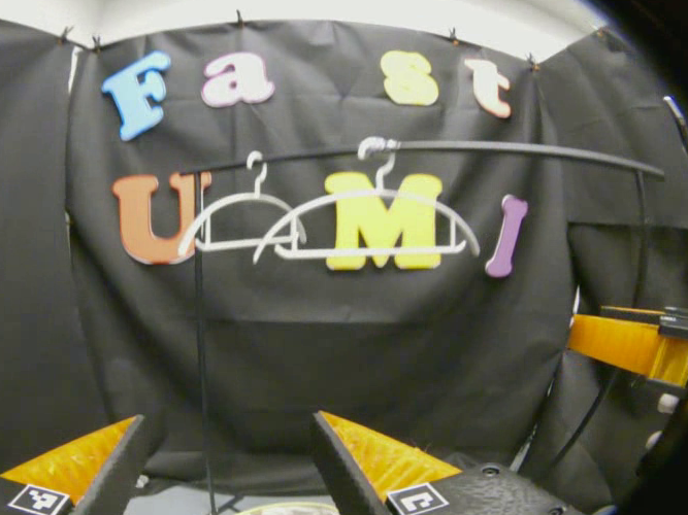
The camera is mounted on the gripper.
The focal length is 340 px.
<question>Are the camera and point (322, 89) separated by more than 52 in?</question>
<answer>no</answer>
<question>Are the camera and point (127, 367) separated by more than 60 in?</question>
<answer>no</answer>
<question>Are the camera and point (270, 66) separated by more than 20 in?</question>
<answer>yes</answer>
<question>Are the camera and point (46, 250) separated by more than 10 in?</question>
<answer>yes</answer>
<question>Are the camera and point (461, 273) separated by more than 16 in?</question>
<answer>yes</answer>
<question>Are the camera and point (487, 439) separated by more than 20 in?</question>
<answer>yes</answer>
